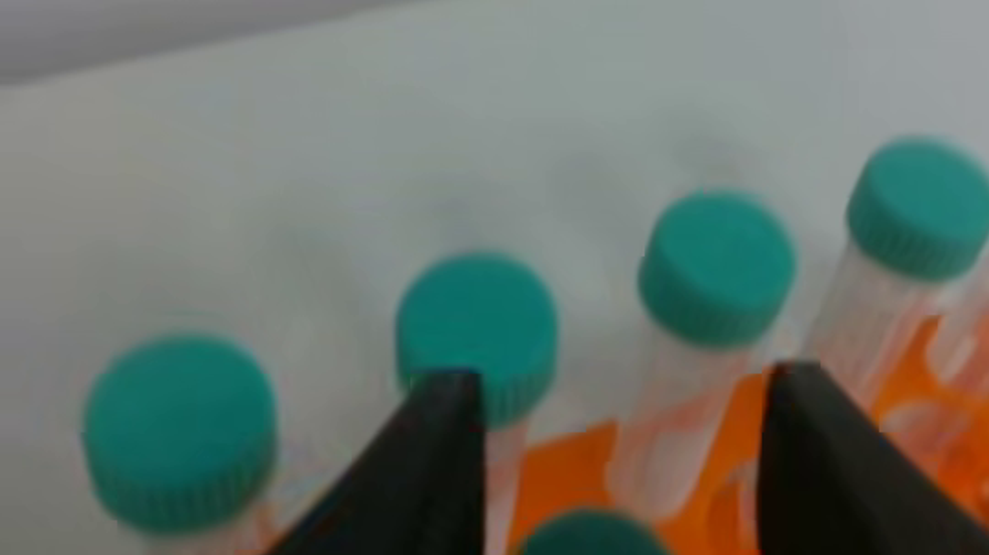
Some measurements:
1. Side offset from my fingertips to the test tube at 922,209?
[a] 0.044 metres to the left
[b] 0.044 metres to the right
b
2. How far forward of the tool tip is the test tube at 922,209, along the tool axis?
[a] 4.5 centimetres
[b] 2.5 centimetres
a
